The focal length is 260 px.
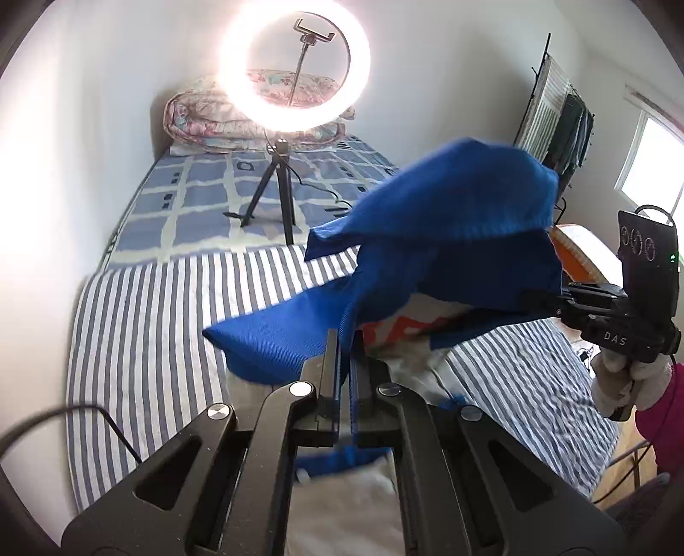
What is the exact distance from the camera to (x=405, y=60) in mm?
1266

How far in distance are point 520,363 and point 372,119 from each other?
1.63 meters

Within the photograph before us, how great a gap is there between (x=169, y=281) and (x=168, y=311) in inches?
2.33

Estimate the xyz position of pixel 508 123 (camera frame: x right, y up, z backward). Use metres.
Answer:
(1.618, 1.441, -1.909)

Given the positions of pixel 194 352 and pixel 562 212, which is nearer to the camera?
pixel 194 352

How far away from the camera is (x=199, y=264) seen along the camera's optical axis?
391 mm

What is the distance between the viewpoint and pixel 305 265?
1.550 ft

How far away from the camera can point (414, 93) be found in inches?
58.01

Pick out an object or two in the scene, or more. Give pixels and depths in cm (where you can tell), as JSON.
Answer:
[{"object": "striped blanket", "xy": [163, 325], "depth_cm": 29.2}, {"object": "checked bedsheet", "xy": [201, 193], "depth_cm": 59.4}, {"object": "lit ring light", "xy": [295, 69]}]

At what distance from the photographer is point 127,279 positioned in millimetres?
319

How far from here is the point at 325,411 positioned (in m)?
0.07

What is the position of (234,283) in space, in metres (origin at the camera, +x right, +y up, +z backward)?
(-0.176, -0.020, -0.396)

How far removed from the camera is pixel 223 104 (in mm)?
719

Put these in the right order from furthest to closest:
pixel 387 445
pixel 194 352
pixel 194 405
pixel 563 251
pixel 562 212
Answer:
1. pixel 562 212
2. pixel 563 251
3. pixel 194 352
4. pixel 194 405
5. pixel 387 445

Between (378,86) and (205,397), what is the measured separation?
175.6 centimetres

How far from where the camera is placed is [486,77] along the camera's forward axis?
4.916 feet

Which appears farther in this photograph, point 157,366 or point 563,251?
point 563,251

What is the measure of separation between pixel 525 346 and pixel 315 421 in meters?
0.52
